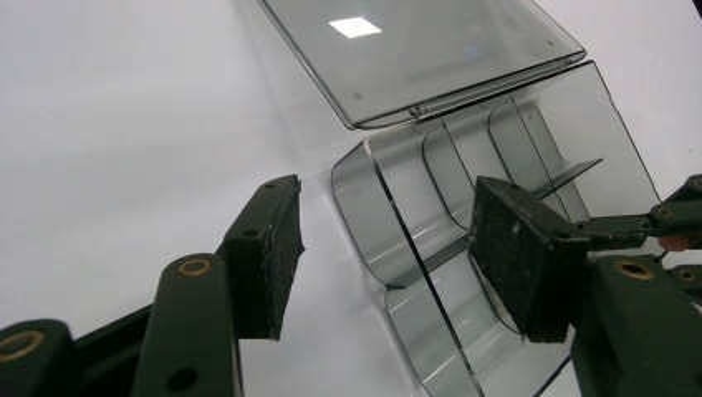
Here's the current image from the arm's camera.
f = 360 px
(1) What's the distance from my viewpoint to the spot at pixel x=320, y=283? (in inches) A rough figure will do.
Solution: Roughly 6 inches.
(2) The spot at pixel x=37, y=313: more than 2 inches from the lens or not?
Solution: Yes.
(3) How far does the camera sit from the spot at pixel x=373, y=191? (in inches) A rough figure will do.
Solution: Roughly 6 inches.
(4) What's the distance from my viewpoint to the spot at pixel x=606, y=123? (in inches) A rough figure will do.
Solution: Roughly 9 inches.
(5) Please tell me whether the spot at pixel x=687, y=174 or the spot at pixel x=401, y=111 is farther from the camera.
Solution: The spot at pixel x=687, y=174.
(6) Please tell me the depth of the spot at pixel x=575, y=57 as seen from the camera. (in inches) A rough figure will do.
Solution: Roughly 9 inches.
